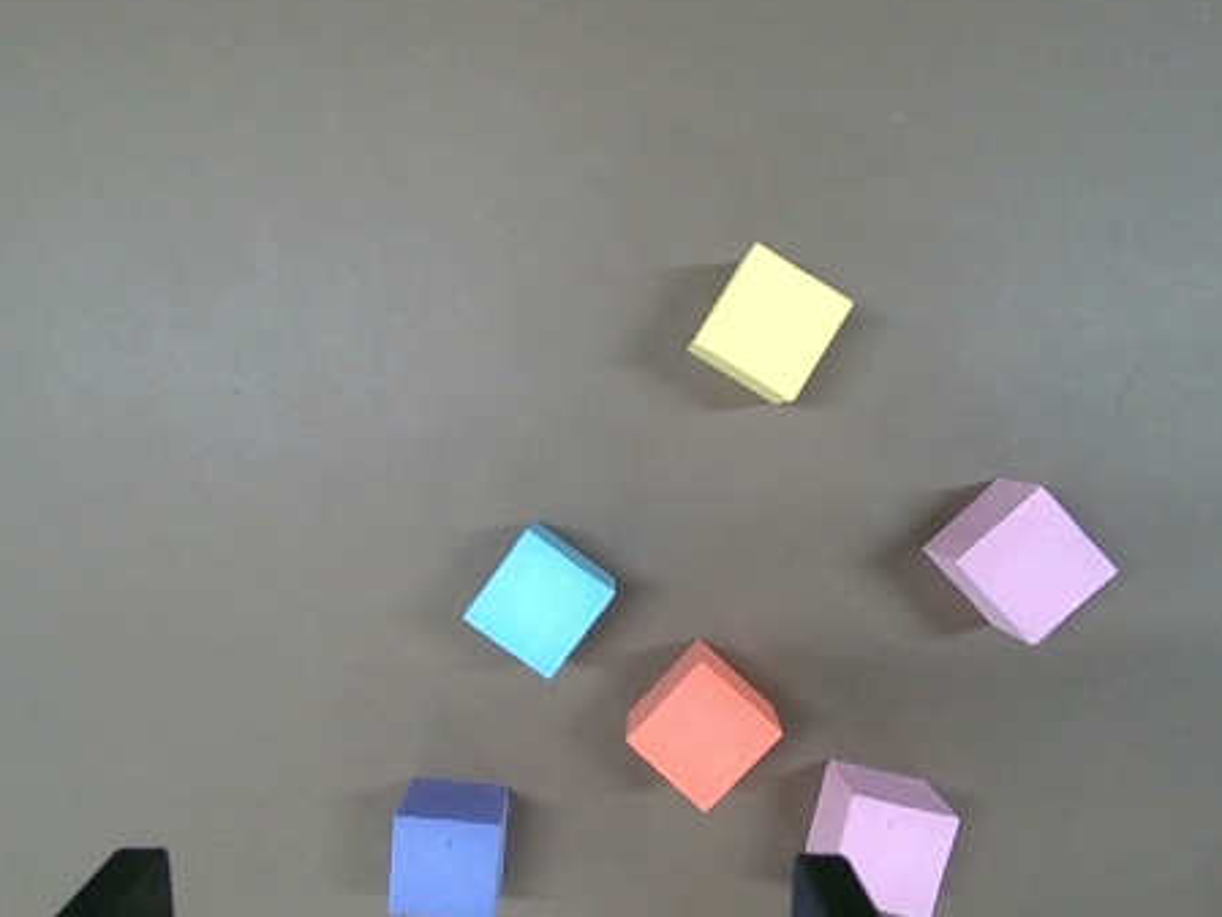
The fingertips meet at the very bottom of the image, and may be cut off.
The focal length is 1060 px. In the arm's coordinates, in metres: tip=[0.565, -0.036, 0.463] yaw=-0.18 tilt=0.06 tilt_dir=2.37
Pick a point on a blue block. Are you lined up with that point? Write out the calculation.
Blue block: pixel (548, 591)
Spot straight below the gripper: (570, 590)
Error right in the image ≈ -0.011 m
Error up in the image ≈ -0.001 m
Image right, in the arm's axes = (cos(yaw), sin(yaw)) = (cos(-0.18), sin(-0.18)) = (0.984, -0.179)
Image up, in the arm's axes = (-sin(yaw), cos(yaw)) = (0.179, 0.984)
Move = error right × image right + error up × image up = -0.011 × (0.984, -0.179) + (-0.001) × (0.179, 0.984) = (-0.011, 0.001) m
New position = tip + move = (0.565, -0.036) + (-0.011, 0.001) = (0.554, -0.035) m
Length of the move = √((-0.011)² + 0.001²) = 0.011 m
Lined up (within 0.02 m)? 0.011 < 0.02, so yes
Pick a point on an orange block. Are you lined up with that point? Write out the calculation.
Orange block: pixel (706, 727)
Spot straight below the gripper: (570, 590)
Error right in the image ≈ 0.073 m
Error up in the image ≈ -0.076 m
Image right, in the arm's axes = (cos(yaw), sin(yaw)) = (cos(-0.18), sin(-0.18)) = (0.984, -0.179)
Image up, in the arm's axes = (-sin(yaw), cos(yaw)) = (0.179, 0.984)
Move = error right × image right + error up × image up = 0.073 × (0.984, -0.179) + (-0.076) × (0.179, 0.984) = (0.058, -0.088) m
New position = tip + move = (0.565, -0.036) + (0.058, -0.088) = (0.623, -0.124) m
Length of the move = √(0.058² + (-0.088)²) = 0.105 m
Lined up (within 0.02 m)? 0.105 ≥ 0.02, so no
